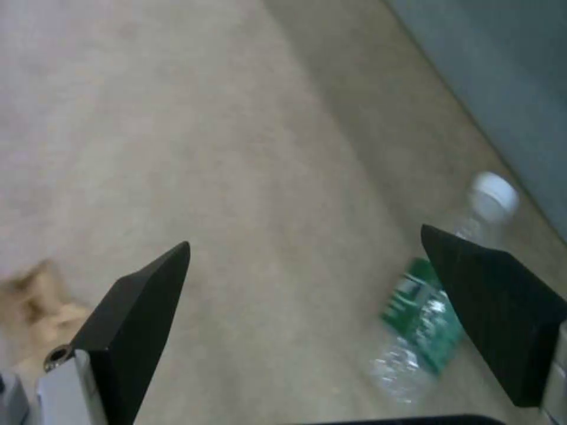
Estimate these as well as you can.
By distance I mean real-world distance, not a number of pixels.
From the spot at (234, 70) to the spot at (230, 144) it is 87 mm.
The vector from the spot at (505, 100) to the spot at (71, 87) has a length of 606 mm.
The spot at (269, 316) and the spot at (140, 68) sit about 360 mm from each other.
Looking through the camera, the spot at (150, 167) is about 413 mm away.
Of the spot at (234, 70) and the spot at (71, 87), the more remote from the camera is the spot at (71, 87).
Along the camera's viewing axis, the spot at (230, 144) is 387 mm out.
